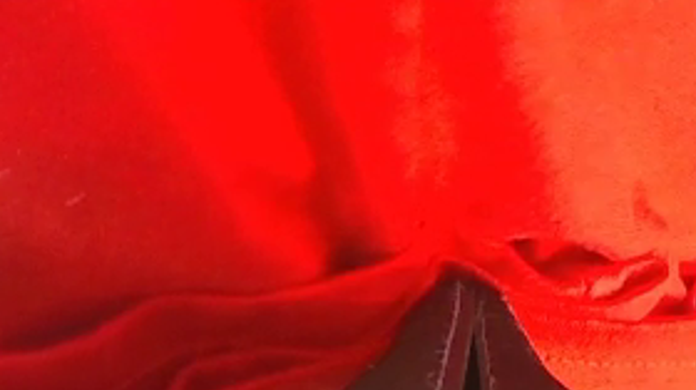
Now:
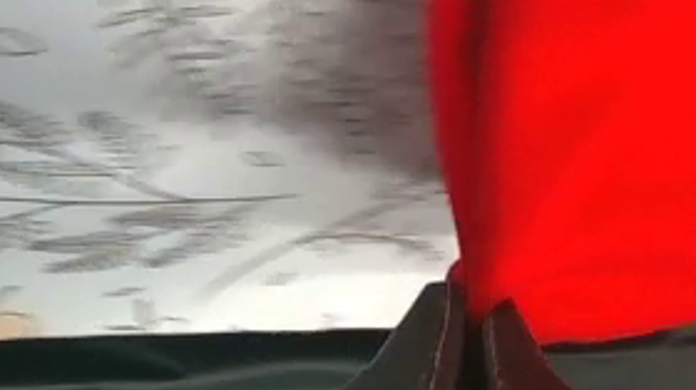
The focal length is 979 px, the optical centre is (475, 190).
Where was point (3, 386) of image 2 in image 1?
out of view
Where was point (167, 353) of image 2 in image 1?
out of view
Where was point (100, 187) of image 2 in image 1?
out of view
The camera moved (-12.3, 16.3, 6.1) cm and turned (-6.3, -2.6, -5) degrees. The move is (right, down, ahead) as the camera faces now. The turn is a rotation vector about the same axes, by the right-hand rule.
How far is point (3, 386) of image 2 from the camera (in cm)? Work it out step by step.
In image 1: out of view, so can't triangulate
Estimated depth ≈ 17.9 cm
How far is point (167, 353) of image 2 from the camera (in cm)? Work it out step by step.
In image 1: out of view, so can't triangulate
Estimated depth ≈ 19.3 cm
